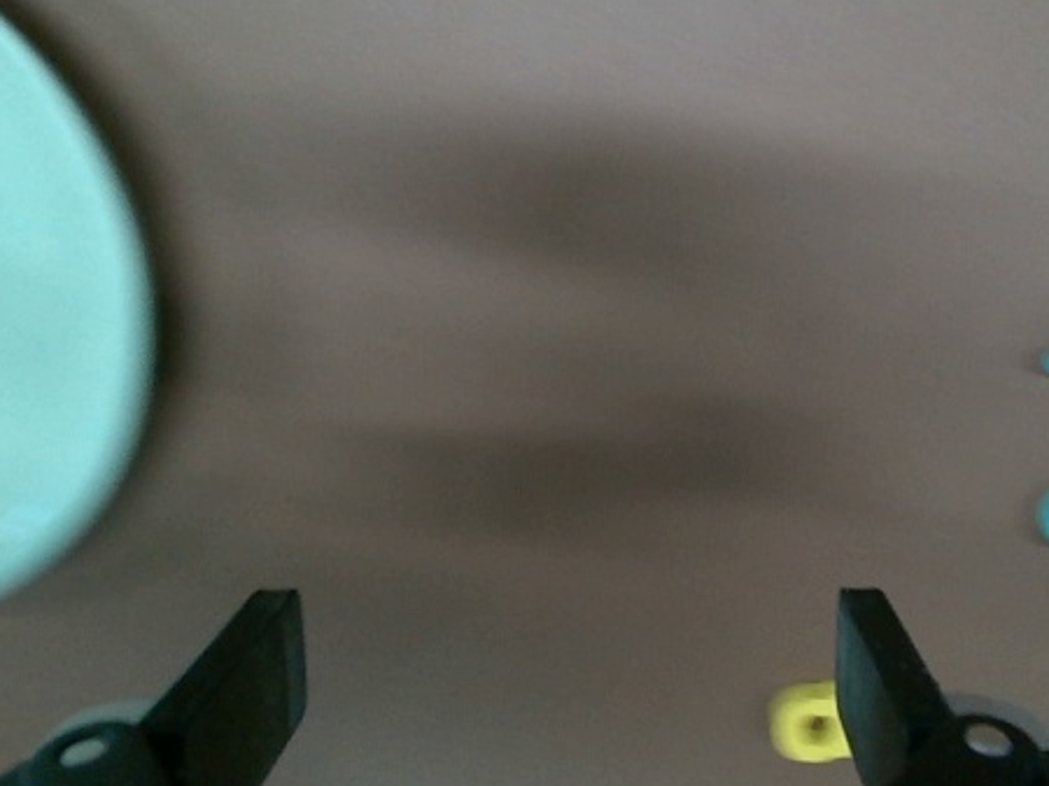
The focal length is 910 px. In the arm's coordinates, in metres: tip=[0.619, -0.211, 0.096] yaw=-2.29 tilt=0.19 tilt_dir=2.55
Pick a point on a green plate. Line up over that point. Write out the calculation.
Green plate: pixel (12, 281)
Going straight down, the gripper lands at: (585, 380)
Error right in the picture ≈ -0.157 m
Error up in the picture ≈ 0.037 m
Picture right, in the arm's axes = (cos(yaw), sin(yaw)) = (cos(-2.29), sin(-2.29)) = (-0.659, -0.752)
Picture up, in the arm's axes = (-sin(yaw), cos(yaw)) = (0.752, -0.659)
Move = error right × picture right + error up × picture up = -0.157 × (-0.659, -0.752) + 0.037 × (0.752, -0.659) = (0.131, 0.094) m
New position = tip + move = (0.619, -0.211) + (0.131, 0.094) = (0.750, -0.117) m
Length of the move = √(0.131² + 0.094²) = 0.161 m
Lined up before the move (within 0.02 m)? 0.161 ≥ 0.02, so no
